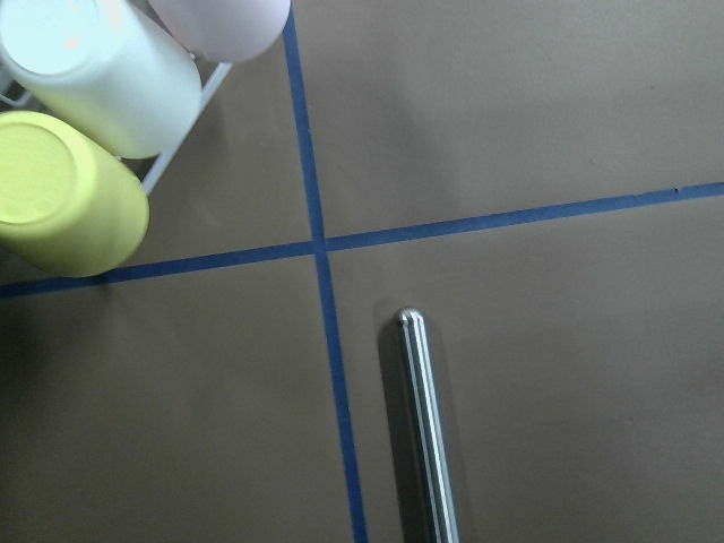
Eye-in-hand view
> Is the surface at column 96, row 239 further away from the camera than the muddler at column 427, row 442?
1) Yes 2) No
2
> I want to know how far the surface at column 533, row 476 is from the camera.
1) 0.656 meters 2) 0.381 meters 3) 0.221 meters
2
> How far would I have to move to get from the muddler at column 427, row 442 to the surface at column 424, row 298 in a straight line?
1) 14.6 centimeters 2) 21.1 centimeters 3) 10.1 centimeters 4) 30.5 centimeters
3
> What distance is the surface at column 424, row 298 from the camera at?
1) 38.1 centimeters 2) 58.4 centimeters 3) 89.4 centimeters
1
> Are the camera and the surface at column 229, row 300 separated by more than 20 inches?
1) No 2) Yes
1
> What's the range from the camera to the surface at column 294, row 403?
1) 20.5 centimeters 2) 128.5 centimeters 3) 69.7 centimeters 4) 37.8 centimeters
4
